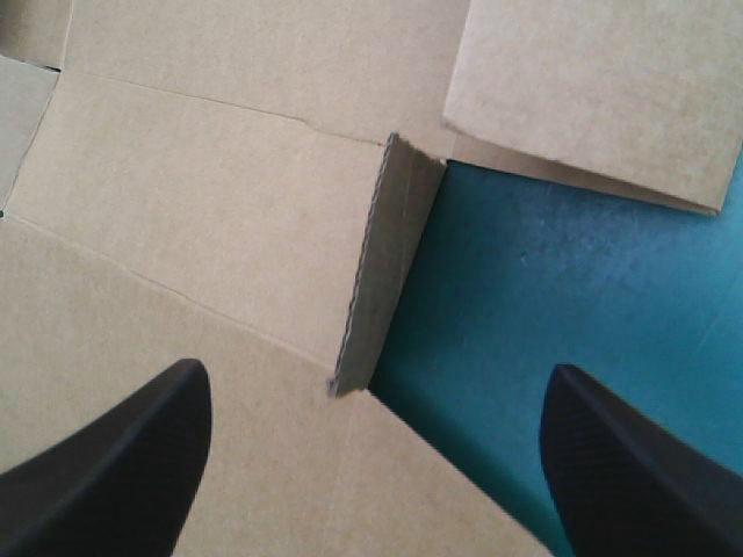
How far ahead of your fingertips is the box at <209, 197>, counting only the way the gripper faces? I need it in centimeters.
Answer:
The box at <209, 197>: 19.4cm.
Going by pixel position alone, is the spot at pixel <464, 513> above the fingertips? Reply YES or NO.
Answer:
NO.
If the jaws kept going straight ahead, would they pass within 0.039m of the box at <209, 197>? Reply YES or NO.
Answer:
NO
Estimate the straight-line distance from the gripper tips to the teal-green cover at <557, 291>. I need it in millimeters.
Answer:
approx 123mm
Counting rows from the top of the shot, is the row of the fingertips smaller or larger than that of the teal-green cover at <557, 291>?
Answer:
The row number is larger for the fingertips.
